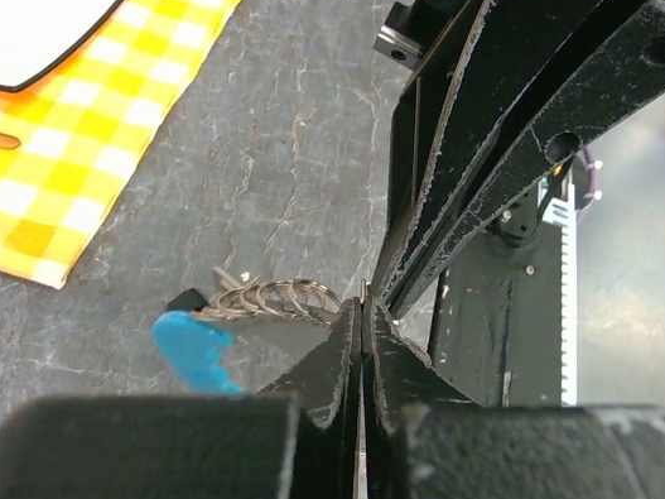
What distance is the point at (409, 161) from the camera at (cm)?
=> 17.9 cm
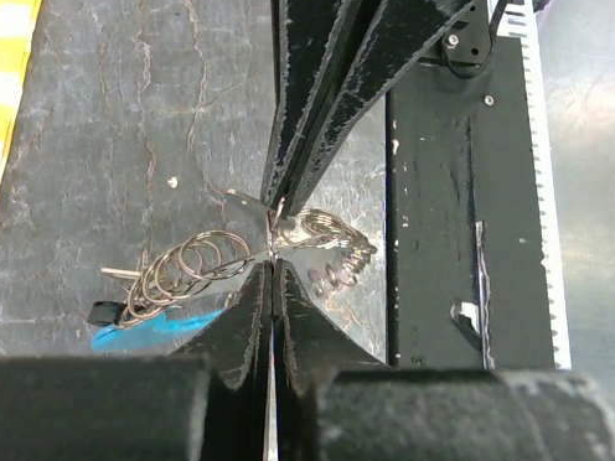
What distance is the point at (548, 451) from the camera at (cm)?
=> 3.2 cm
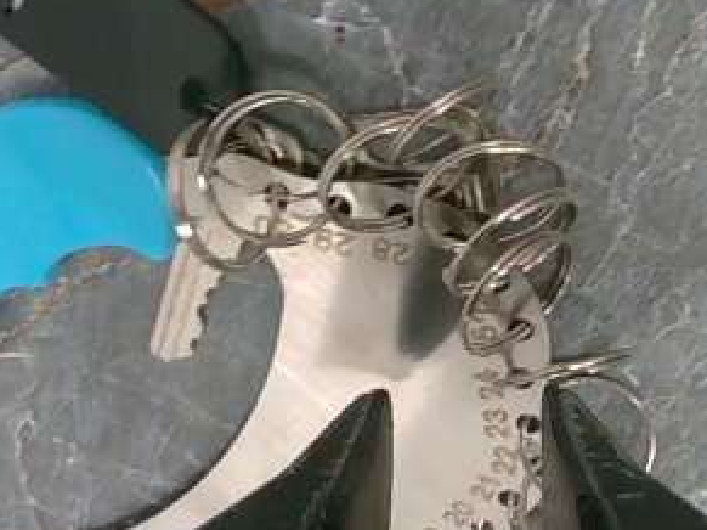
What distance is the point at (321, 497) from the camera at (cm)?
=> 10.0 cm
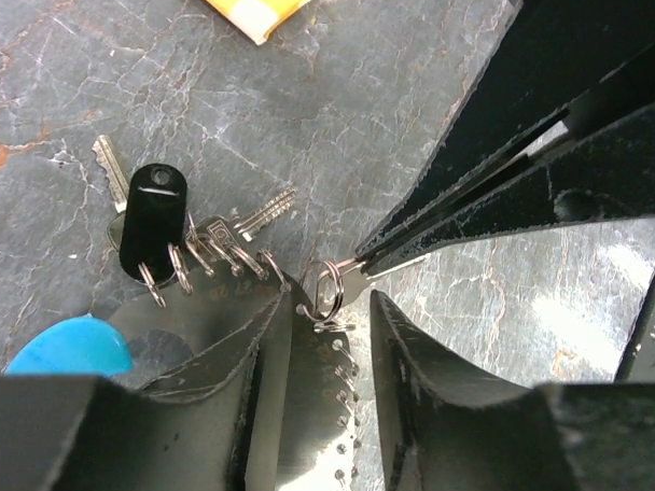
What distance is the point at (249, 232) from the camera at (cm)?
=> 18.1 cm
